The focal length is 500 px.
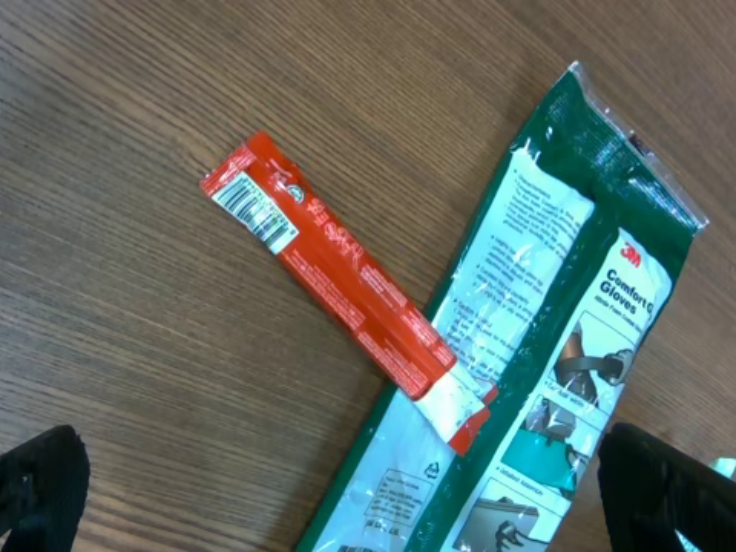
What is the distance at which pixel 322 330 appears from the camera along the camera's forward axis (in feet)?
0.696

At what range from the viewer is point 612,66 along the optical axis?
262 mm

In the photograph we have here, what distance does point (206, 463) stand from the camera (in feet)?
0.650

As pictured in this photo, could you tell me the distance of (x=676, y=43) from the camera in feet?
0.916

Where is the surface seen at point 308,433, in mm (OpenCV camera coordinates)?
(-26, 68, 215)

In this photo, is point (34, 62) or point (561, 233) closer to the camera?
point (34, 62)

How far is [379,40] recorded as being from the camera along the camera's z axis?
20.9cm

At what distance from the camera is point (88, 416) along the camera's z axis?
0.179 m

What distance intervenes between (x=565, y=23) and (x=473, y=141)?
0.080 m

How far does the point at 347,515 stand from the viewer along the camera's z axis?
21.2cm

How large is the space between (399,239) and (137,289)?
0.110 m

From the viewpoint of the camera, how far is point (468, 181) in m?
0.234

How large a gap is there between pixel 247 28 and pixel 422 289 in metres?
0.130

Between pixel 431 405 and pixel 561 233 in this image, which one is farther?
pixel 561 233

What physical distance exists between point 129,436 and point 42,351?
0.045 meters

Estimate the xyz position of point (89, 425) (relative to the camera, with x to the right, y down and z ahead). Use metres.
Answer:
(-0.103, 0.056, 0.179)

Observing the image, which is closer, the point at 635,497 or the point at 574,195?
the point at 635,497
